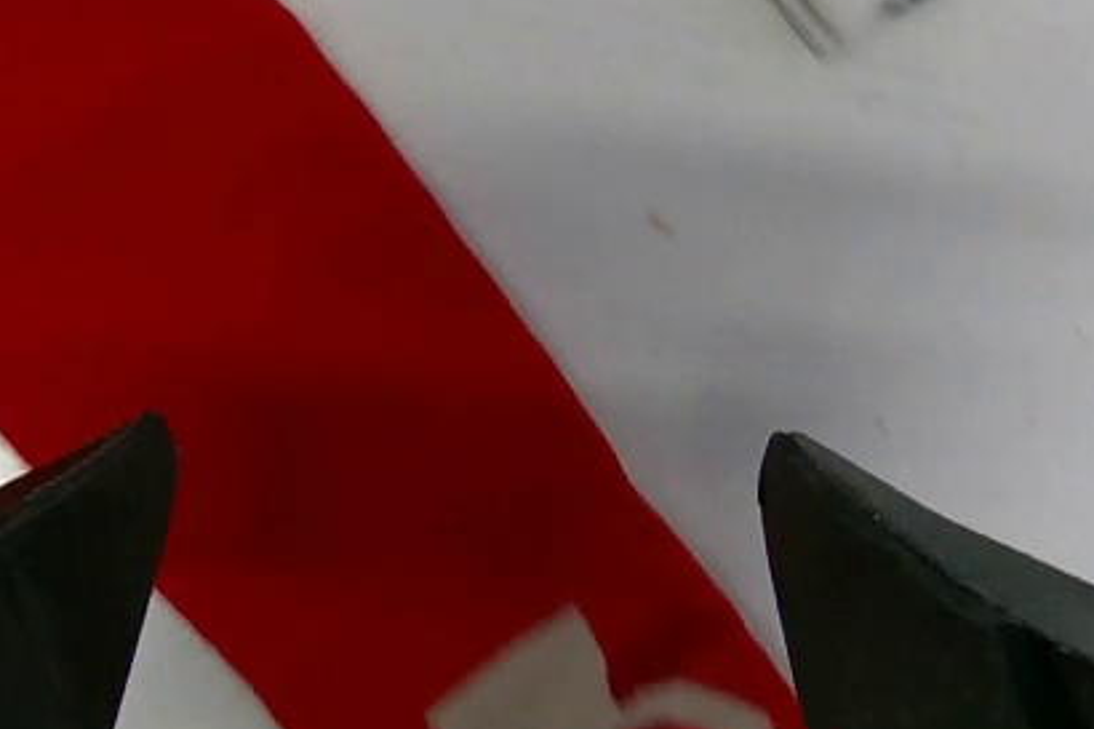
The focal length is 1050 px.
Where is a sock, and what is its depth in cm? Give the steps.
Position in the image: (110, 180)
Edge pixels: (175, 602), (510, 308)
Apparent size = √((510 − 175)² + (602 − 308)²) = 446 px
Actual size ≈ 8.3 cm
Depth = focal length × actual size / apparent size = 1050 × 8.3 / 446 = 19.5 cm
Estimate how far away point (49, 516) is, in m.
0.110
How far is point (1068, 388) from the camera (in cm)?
22.7
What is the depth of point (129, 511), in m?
0.134
